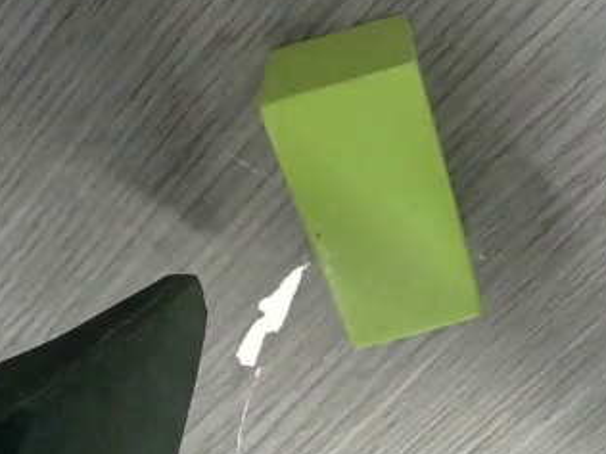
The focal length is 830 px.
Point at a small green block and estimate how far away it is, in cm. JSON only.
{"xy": [346, 110], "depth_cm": 12.4}
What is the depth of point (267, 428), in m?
0.19
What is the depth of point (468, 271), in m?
0.14
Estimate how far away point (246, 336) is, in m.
0.17
